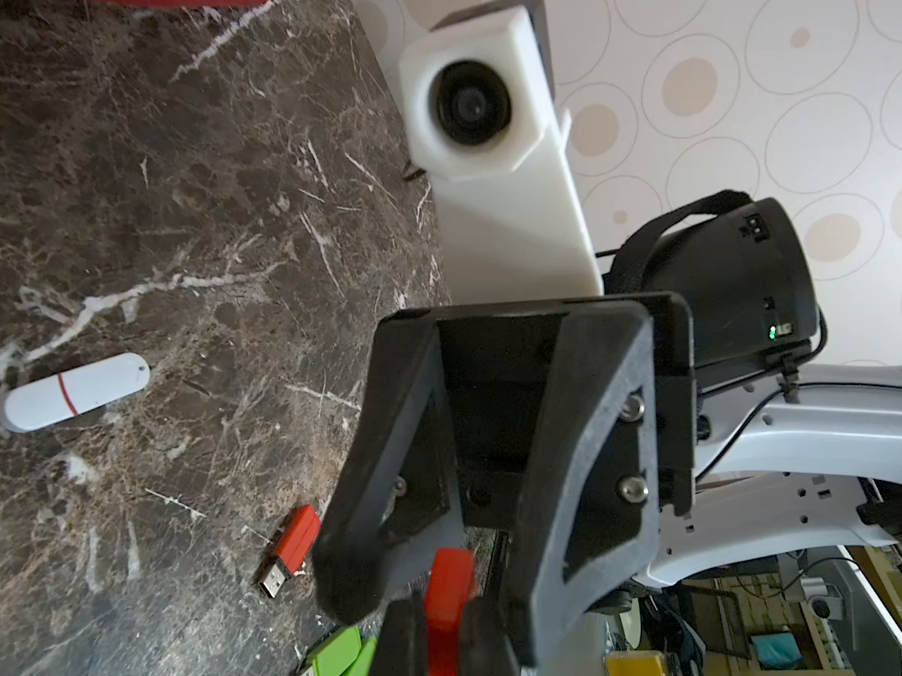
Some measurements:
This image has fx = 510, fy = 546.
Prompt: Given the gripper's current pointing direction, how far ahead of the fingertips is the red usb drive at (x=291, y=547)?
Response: Approximately 0.147 m.

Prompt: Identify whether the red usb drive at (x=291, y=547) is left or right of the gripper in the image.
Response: The red usb drive at (x=291, y=547)? left.

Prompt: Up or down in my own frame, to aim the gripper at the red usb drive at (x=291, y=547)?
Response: It's down in the gripper's frame.

